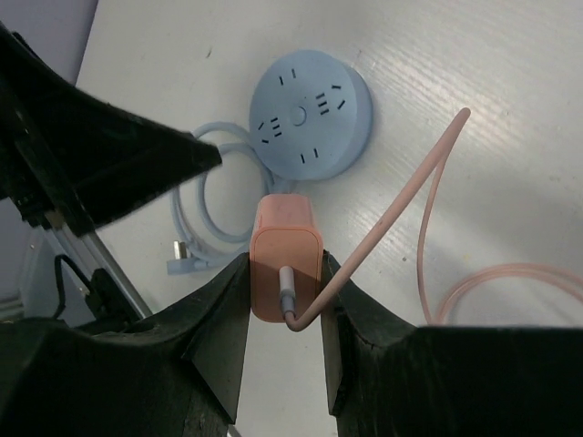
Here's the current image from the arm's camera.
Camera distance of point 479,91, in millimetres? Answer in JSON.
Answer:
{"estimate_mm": 236}
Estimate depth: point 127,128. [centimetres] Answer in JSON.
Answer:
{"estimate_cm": 18.0}
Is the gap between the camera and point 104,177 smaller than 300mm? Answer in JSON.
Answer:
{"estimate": true}
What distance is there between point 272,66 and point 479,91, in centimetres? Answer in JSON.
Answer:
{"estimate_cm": 15.7}
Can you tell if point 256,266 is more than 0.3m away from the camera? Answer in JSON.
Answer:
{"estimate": false}
